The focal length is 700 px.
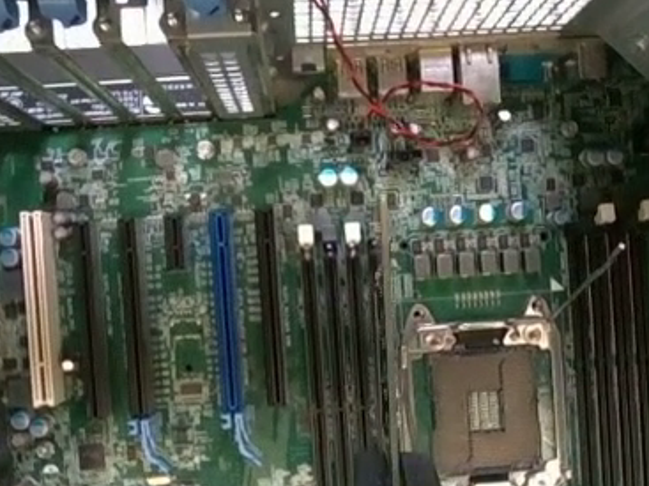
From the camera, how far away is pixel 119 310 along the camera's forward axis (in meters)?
0.323

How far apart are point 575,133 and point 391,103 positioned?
0.293 ft

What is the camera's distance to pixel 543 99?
33.3 cm

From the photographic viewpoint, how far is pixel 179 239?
0.316 m

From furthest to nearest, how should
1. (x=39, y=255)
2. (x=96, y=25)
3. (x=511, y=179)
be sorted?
(x=511, y=179) → (x=39, y=255) → (x=96, y=25)

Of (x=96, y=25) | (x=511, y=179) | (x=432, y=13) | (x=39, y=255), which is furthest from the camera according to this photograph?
(x=511, y=179)

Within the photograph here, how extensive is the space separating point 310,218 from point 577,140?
0.133 m

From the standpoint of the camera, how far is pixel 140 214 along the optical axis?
32.5 cm

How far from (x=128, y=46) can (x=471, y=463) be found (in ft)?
0.762

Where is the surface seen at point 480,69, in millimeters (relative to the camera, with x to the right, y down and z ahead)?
(67, -74, 302)

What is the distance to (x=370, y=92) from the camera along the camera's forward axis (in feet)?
1.060

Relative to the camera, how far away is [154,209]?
0.326 m

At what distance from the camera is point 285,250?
32.6 cm

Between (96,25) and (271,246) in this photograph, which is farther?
(271,246)

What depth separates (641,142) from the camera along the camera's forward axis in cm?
33.3

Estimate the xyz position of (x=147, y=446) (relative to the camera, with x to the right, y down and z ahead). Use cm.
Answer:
(-7.8, 9.0, 30.4)

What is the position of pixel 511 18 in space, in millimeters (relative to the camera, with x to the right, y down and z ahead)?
(74, -89, 278)

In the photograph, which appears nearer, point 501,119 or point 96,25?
point 96,25

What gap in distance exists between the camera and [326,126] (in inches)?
12.60

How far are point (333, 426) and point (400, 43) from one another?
6.81 inches

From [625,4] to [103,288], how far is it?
0.247 meters

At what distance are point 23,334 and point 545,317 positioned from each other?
9.57 inches
